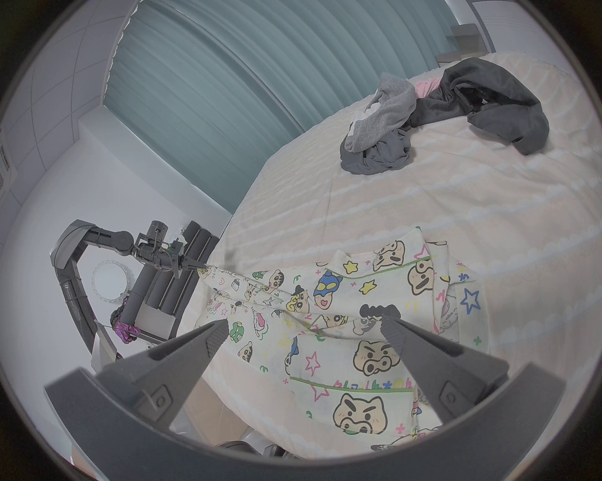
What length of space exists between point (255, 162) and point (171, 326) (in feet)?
7.589

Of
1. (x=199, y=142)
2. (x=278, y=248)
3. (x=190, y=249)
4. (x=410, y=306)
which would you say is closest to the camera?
(x=410, y=306)

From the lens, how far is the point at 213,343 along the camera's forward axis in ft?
0.238

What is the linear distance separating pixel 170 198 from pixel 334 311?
2431 mm

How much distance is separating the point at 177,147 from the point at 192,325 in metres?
2.113

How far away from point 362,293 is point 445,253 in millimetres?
106

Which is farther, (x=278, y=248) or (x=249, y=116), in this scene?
(x=249, y=116)

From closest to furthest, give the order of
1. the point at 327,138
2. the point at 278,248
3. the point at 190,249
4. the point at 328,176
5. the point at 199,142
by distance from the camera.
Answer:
1. the point at 278,248
2. the point at 328,176
3. the point at 327,138
4. the point at 199,142
5. the point at 190,249

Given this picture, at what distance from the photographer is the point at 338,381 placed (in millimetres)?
129

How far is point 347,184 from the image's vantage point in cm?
37.5

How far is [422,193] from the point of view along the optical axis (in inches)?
8.77

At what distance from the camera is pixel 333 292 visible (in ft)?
0.670

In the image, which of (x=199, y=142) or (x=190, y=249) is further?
(x=190, y=249)

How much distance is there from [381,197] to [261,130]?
1.548 metres

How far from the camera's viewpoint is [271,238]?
456 mm

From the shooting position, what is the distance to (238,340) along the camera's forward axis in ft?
0.933

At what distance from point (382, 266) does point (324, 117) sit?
1482mm

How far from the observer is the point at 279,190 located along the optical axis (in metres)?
0.654

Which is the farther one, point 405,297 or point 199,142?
point 199,142

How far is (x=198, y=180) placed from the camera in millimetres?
1940

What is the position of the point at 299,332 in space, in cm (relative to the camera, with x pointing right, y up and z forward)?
(-0.2, -12.4, 20.1)

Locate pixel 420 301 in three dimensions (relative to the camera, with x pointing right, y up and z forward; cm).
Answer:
(11.4, -5.8, 12.7)

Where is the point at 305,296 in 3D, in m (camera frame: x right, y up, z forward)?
(0.007, -0.083, 0.235)
